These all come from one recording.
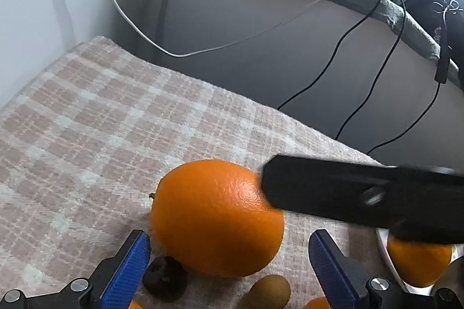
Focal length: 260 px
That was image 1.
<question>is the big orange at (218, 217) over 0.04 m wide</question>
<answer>yes</answer>
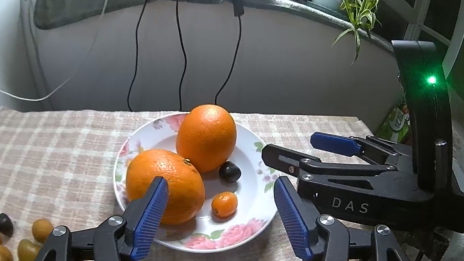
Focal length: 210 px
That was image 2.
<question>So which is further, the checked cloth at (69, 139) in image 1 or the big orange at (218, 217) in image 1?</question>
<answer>The checked cloth, I'd say.</answer>
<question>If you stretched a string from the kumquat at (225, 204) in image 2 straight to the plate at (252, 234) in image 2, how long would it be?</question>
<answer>The distance is about 0.041 m.</answer>
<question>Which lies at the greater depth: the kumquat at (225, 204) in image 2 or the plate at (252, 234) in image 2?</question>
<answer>It would be the kumquat.</answer>
